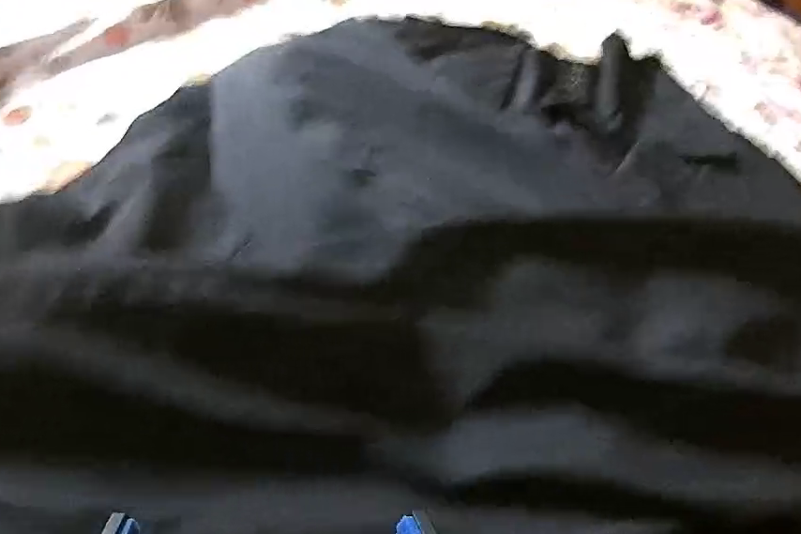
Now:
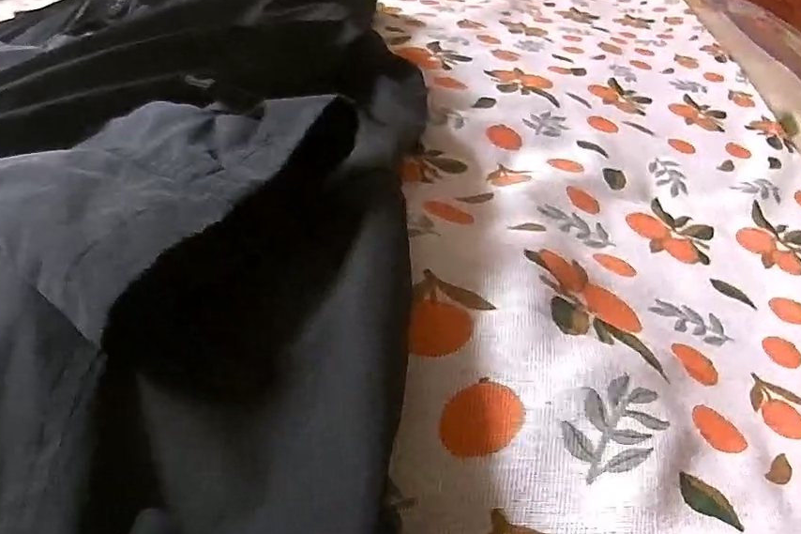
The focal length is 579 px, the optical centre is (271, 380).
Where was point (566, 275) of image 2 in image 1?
out of view
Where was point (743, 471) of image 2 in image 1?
out of view
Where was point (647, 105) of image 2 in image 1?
out of view
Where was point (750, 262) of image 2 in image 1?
out of view
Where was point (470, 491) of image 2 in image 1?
out of view
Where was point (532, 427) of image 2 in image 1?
out of view
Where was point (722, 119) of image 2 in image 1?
out of view
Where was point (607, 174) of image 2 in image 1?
out of view
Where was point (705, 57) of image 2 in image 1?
out of view
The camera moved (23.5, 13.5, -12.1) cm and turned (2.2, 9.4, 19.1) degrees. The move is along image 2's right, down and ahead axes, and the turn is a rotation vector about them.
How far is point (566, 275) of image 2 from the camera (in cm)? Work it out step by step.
Match in image 1: out of view, so can't triangulate
Depth ≈ 17.2 cm
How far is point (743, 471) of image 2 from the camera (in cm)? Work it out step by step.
Match in image 1: out of view, so can't triangulate
Depth ≈ 11.1 cm
